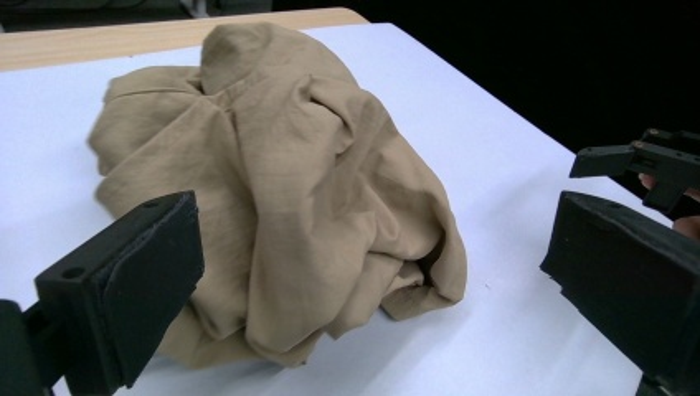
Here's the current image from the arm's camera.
### Please tell me the depth of the cloth at x=281, y=190 as seen from the camera. Give it in m. A rough figure will do. Answer in JSON.
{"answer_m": 0.14}

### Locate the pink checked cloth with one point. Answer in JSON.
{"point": null}

